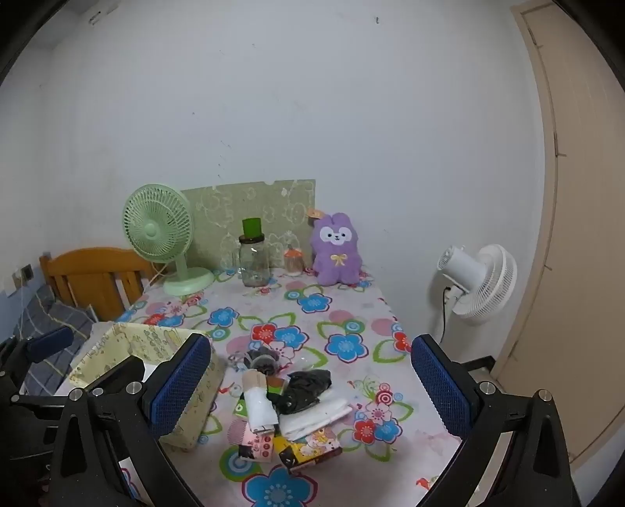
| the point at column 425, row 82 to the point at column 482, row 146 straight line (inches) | 13 |
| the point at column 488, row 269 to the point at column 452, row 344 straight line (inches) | 21 |
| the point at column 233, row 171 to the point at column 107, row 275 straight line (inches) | 28 |
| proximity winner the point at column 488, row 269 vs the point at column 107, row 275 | point at column 488, row 269 |
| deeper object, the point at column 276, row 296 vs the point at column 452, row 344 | point at column 452, row 344 |
